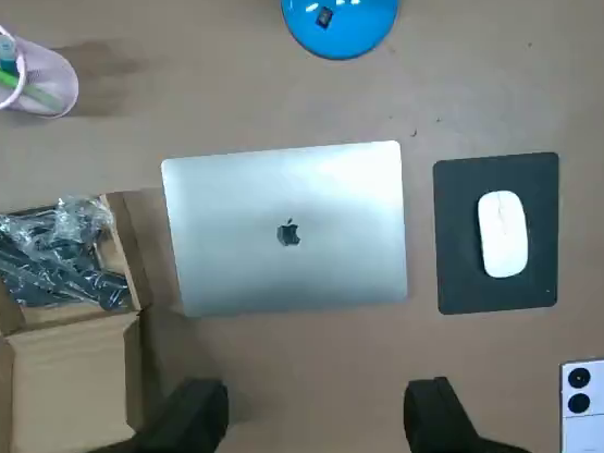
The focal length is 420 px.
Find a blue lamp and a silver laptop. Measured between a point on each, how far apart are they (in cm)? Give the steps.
Blue lamp: at (339, 24), depth ≈ 50.0 cm
Silver laptop: at (288, 229), depth ≈ 55.1 cm
Offset in the image plane ≈ 25.0 cm
Depth offset = 55.1 - 50.0 = 5.1 cm
Total distance = √(offset in the image plane² + depth offset²) = √(25.0² + 5.1²) = 25.5 cm
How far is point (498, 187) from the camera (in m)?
0.545
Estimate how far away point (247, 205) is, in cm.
54.5
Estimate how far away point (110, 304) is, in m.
0.547
